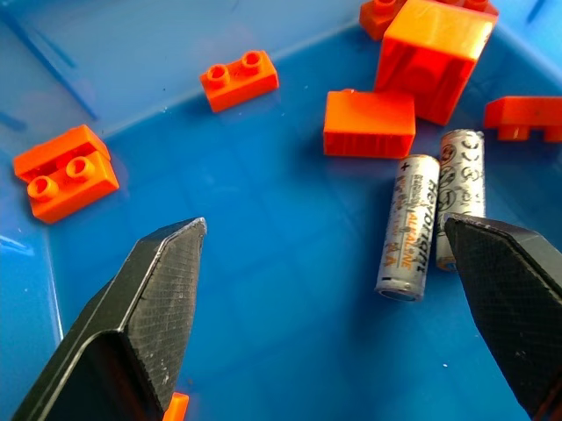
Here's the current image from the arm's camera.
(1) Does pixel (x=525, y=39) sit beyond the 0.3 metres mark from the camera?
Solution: no
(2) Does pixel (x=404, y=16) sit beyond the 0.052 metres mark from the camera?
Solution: yes
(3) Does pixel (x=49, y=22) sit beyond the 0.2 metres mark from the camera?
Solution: no
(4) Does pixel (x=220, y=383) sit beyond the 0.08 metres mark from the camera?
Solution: yes
